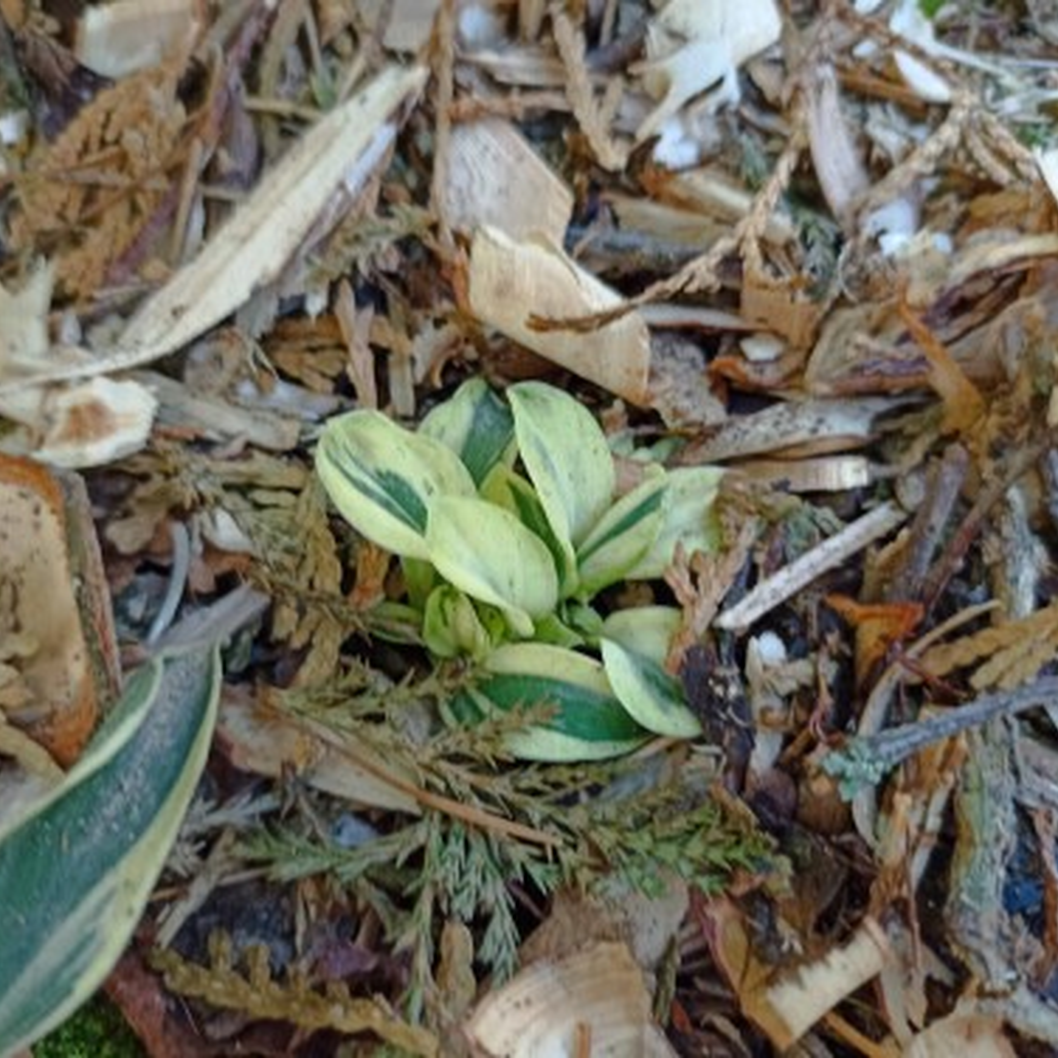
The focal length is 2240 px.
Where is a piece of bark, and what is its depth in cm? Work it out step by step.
Pixel: (794, 429)
Edges: (685, 451), (901, 403)
Apparent size = √((901 - 685)² + (451 - 403)²) = 221 px
Real size ≈ 3.6 cm
Distance from the camera = focal length · real size / apparent size = 2240 · 3.6 / 221 = 36.5 cm
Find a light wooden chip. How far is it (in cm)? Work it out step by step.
Pixel: (274, 220)
Edges: (111, 370), (423, 68)
Apparent size = √((423 - 111)² + (370 - 68)²) = 434 px
Real size ≈ 7.1 cm
Distance from the camera = focal length · real size / apparent size = 2240 · 7.1 / 434 = 36.6 cm
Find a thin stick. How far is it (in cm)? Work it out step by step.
Pixel: (811, 566)
Edges: (716, 626), (899, 507)
Apparent size = √((899 - 716)² + (626 - 507)²) = 218 px
Real size ≈ 3.4 cm
Distance from the camera = focal length · real size / apparent size = 2240 · 3.4 / 218 = 34.9 cm
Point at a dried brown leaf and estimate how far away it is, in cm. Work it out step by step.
Pixel: (102, 178)
Edges: (57, 274), (167, 66)
Apparent size = √((167 - 57)² + (274 - 66)²) = 235 px
Real size ≈ 3.9 cm
Distance from the camera = focal length · real size / apparent size = 2240 · 3.9 / 235 = 37.2 cm
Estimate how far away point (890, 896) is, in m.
0.324
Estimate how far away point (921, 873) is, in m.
0.329
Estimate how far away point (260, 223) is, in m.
0.367
